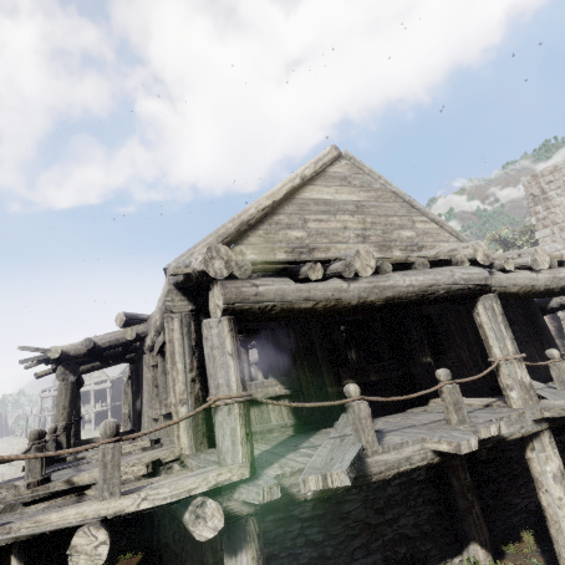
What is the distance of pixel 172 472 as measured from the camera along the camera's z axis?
539cm

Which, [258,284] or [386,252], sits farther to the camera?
[386,252]

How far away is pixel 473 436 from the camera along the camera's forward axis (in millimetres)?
4650

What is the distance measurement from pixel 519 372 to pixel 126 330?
29.0 ft

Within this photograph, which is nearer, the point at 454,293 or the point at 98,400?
the point at 454,293

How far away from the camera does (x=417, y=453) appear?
480 centimetres

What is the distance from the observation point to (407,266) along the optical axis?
6674mm

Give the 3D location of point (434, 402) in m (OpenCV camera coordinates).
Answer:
(2.81, 2.25, 7.52)

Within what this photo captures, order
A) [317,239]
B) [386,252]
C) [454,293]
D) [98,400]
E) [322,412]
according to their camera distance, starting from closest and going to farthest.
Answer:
[454,293], [322,412], [317,239], [386,252], [98,400]

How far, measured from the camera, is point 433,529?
710cm

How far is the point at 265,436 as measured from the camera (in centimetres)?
644

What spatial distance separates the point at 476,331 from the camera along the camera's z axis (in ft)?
31.4

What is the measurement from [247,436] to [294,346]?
130 inches

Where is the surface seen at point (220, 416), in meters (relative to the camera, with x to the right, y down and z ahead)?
(-0.68, 1.47, 4.25)

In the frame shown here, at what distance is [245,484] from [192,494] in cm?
54

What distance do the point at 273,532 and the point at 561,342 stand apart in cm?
2081

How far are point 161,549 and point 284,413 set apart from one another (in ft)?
15.5

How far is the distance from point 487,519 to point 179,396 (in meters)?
6.56

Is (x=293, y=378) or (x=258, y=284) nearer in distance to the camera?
(x=258, y=284)

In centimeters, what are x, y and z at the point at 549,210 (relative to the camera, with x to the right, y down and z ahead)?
(1300, -345, 2062)

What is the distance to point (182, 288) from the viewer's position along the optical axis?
6.54 m

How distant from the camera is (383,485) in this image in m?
6.98

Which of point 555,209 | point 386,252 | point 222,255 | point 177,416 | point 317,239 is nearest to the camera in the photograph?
point 222,255
